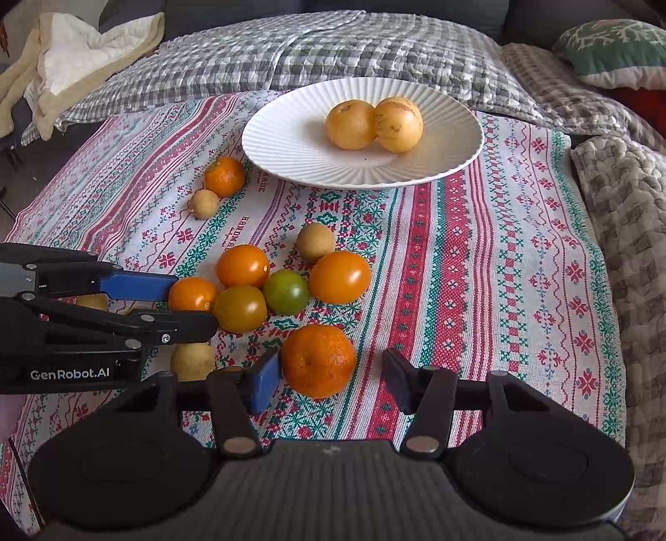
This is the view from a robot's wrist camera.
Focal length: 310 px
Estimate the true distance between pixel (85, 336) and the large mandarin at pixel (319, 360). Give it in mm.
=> About 102 millimeters
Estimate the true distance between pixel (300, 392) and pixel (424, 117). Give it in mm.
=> About 275 millimeters
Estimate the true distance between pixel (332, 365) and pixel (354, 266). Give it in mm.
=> About 61 millimeters
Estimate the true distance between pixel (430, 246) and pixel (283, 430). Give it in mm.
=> About 150 millimeters
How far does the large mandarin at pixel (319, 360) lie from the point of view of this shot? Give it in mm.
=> About 140 millimeters
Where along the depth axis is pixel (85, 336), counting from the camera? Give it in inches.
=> About 3.4 inches
